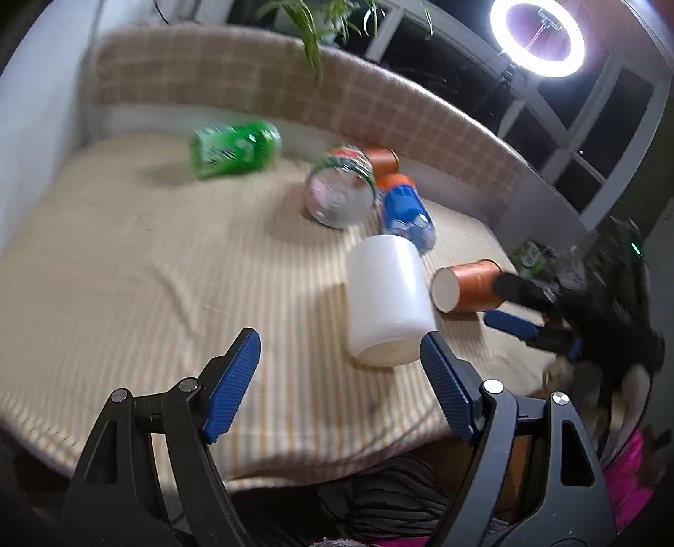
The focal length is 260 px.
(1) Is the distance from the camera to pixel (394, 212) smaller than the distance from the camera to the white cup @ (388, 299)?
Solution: No
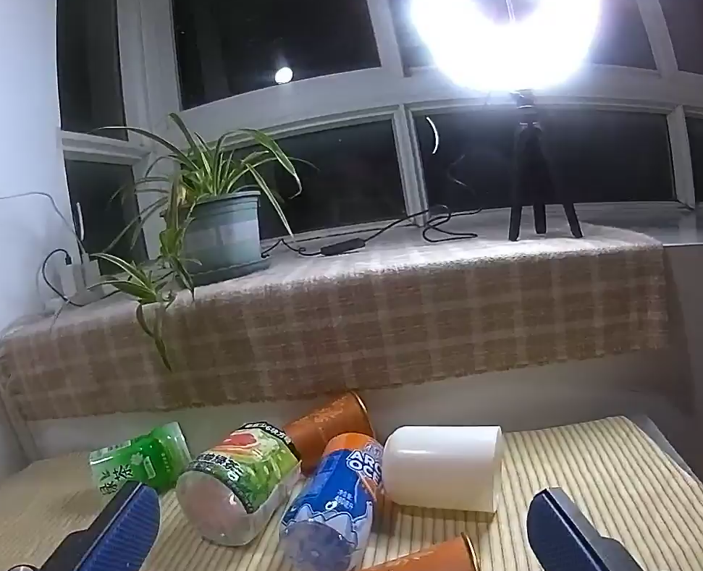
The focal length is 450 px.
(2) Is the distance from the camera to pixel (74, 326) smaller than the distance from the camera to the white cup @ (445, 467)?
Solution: No
